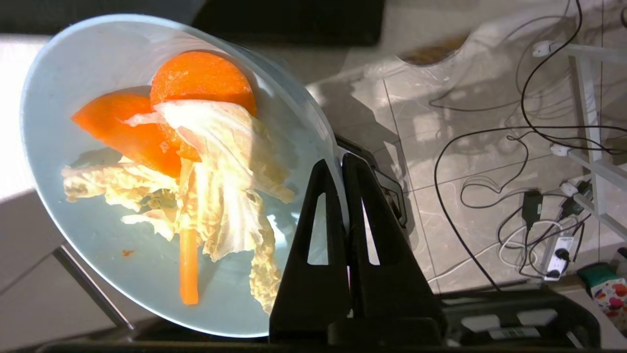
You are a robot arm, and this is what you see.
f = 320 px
- So how far away from us is the spot at (433, 191) in this picture, in cm?
- Its depth is about 114.9 centimetres.
- Guess how far the spot at (44, 296) is from the lens. Answer in cm.
- Close to 92.2 centimetres.
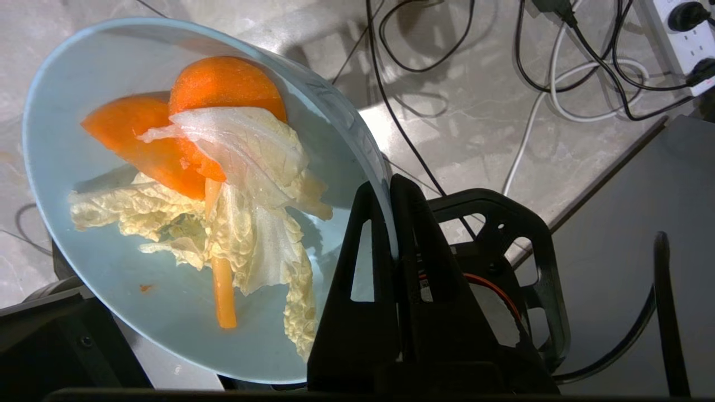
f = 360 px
- So how far away from us is the power strip at (686, 38) in this picture, in cm?
- Its depth is about 58.0 centimetres.
- Guess how far the spot at (675, 148) is from the lens. Answer in cm.
- Close to 61.8 centimetres.
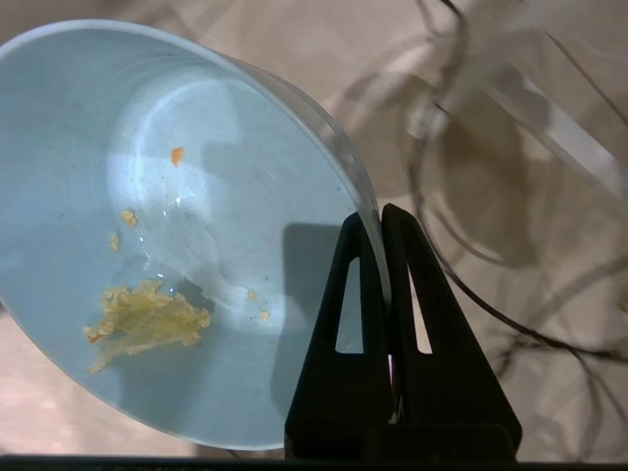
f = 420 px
- So how far away from us is the spot at (536, 74) in this picture, in cm?
- Its depth is about 44.4 centimetres.
- Guess how far the spot at (573, 403) is from the lens. Answer in cm.
- Close to 48.4 centimetres.
